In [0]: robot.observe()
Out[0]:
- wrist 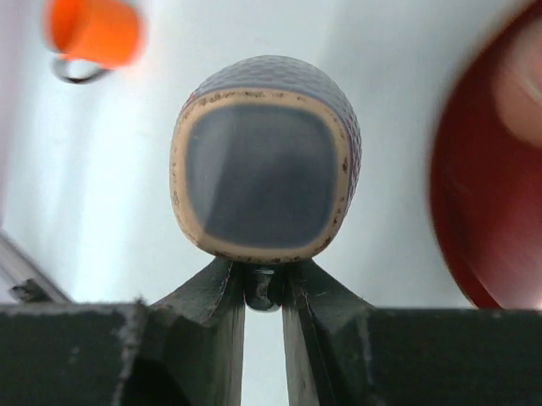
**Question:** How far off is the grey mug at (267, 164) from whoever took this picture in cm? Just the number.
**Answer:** 8.5

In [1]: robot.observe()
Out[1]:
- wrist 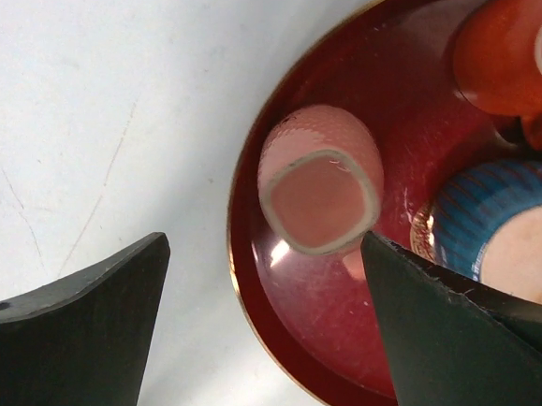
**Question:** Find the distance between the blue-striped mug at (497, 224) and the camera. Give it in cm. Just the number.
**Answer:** 16.7

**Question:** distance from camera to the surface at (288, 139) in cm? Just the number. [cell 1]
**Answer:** 18.2

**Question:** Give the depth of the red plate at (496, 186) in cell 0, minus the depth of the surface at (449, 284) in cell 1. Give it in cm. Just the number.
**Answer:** 18.0

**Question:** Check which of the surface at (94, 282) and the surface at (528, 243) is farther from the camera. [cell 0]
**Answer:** surface at (94, 282)

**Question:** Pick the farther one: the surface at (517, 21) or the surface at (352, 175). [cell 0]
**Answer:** surface at (517, 21)

